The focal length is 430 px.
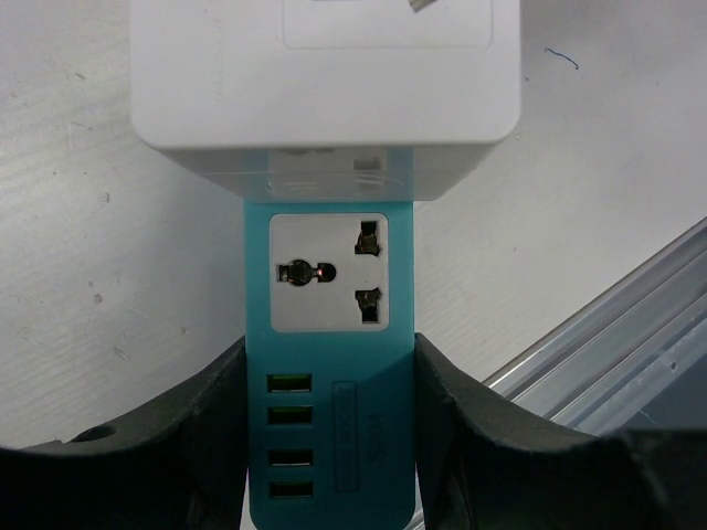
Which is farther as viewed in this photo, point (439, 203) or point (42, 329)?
point (439, 203)

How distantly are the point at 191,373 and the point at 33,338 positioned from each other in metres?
0.055

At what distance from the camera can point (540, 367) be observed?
24.4 cm

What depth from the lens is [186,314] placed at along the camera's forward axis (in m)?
0.168

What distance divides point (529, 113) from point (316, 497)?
0.642 feet

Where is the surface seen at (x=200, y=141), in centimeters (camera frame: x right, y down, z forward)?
(-2.6, -2.0, 6.9)

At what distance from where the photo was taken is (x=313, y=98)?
0.227 ft

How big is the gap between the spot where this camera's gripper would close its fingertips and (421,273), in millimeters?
72

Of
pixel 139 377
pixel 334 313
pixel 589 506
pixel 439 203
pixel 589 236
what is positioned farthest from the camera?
pixel 589 236

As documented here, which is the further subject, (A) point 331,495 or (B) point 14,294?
(B) point 14,294

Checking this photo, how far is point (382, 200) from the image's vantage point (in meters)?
0.116

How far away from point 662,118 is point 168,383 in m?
0.299

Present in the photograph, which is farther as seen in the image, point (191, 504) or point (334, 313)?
point (334, 313)

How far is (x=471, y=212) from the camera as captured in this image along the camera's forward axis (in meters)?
0.210

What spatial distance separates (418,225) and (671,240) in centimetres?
18.6

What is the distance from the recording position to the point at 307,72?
69 millimetres

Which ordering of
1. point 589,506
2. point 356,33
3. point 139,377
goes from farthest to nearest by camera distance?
point 139,377, point 356,33, point 589,506

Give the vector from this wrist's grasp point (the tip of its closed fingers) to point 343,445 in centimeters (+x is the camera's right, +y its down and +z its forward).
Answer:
(0.3, 2.5, -2.7)

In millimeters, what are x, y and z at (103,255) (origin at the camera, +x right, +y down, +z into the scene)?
(-93, -5, 154)

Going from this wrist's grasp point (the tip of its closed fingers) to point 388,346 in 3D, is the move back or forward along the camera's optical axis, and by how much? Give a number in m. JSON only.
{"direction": "back", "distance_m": 0.028}

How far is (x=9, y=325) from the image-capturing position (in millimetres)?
146

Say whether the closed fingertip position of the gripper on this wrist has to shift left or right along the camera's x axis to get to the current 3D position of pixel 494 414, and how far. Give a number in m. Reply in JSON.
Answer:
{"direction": "right", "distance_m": 0.034}

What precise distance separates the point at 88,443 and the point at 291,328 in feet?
0.190

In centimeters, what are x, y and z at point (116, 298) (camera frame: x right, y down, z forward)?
(-9.0, 1.1, 15.8)

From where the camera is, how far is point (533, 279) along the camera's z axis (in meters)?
0.233

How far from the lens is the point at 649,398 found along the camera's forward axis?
28.4 centimetres
